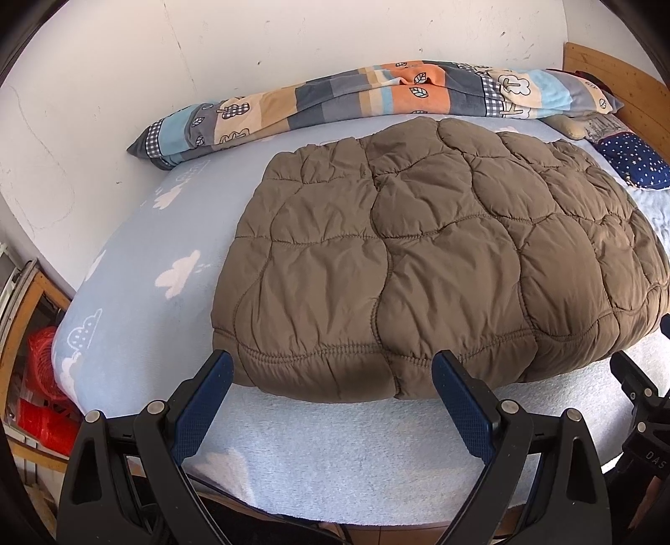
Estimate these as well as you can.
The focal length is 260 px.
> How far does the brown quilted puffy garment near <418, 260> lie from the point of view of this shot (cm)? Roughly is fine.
16 cm
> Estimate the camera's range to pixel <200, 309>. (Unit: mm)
296 mm
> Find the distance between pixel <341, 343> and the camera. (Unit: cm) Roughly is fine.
14 cm
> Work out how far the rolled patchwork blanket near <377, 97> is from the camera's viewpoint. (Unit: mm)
586 mm
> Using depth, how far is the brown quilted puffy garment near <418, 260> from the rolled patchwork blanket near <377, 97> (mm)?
662 mm
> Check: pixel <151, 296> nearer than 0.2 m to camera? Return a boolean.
False
